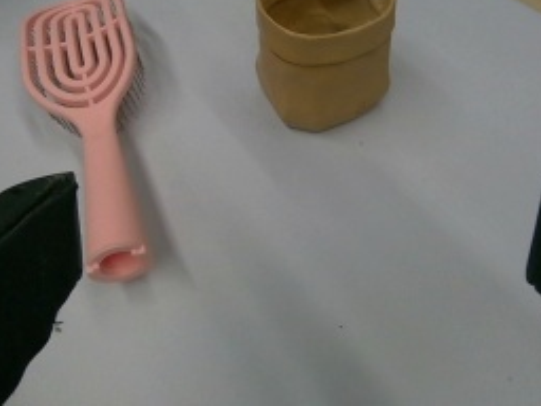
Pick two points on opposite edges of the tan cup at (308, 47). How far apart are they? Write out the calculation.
Real span ≈ 7.2 cm
Edges: (261, 43), (387, 54)
Apparent span = √((387 − 261)² + (54 − 43)²) = 126 px
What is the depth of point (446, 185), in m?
0.267
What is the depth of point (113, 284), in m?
0.240
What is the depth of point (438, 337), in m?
0.218
